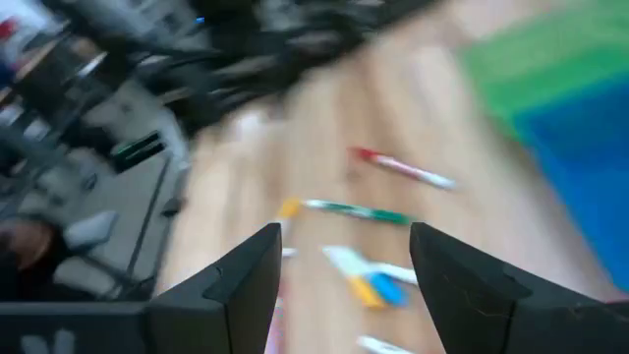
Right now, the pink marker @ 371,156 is 0.30 m from the gripper tips.
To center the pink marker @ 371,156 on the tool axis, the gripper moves 0.06 m to the right and 0.06 m down.
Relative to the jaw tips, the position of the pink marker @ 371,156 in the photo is higher.
